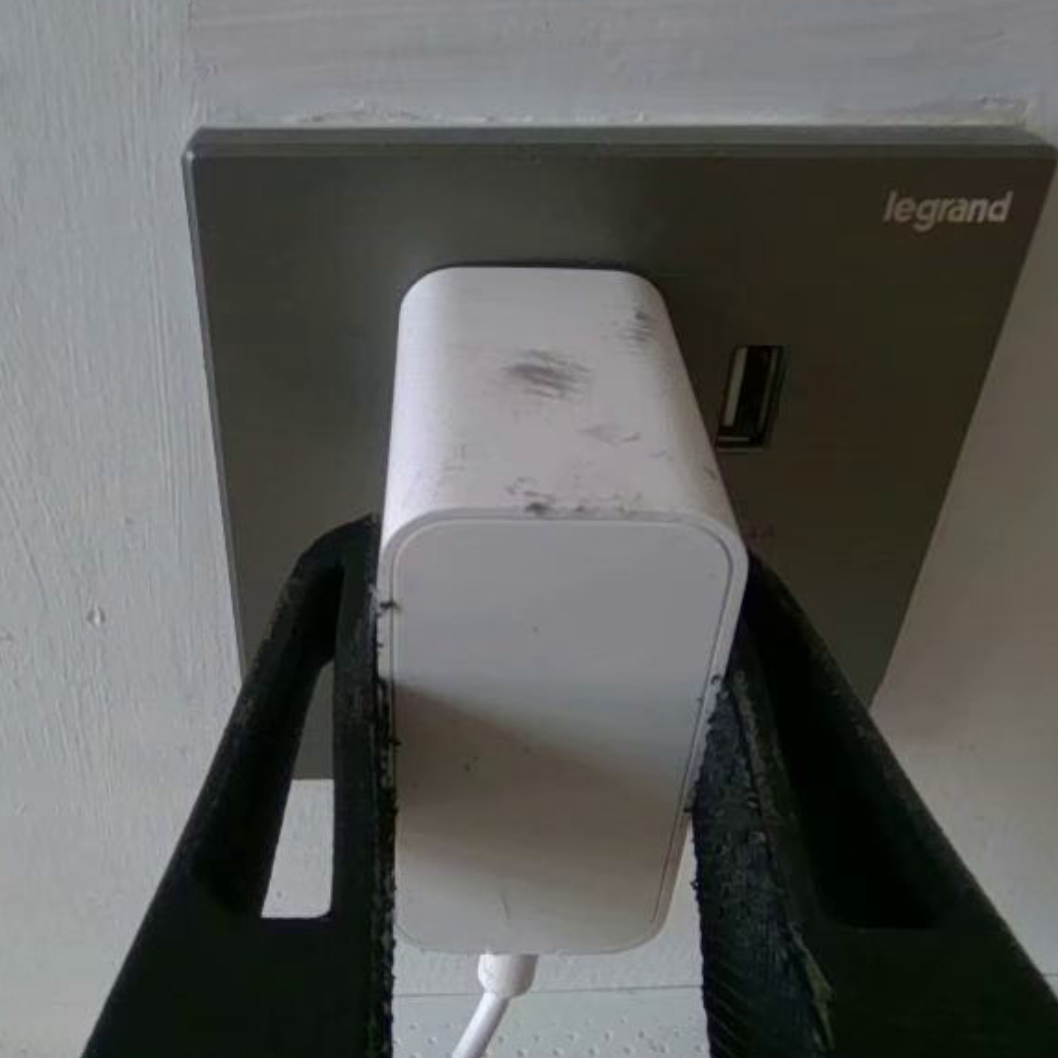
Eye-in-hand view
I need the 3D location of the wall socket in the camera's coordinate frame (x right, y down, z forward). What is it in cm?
4.2, -3.7, 12.1
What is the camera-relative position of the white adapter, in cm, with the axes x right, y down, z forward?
1.1, -0.2, 9.4
